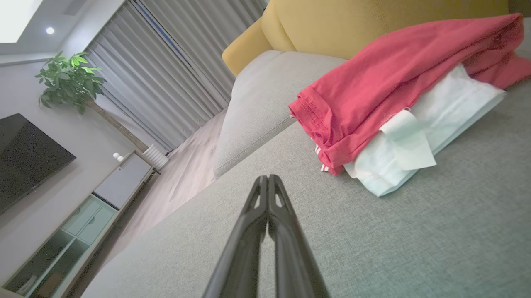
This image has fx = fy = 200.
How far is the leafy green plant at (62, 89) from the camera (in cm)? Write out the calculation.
Real span ≈ 72.2 cm
Opposite edges: (46, 106), (86, 66)
Span in pixels = √((86 − 46)² + (106 − 66)²) = 57 px
Depth = focal length × real span / span in pixels = 200 × 72.2 / 57 = 253.3 cm
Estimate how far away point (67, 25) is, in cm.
274.6
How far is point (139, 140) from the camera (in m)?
3.181
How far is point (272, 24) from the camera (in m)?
1.545
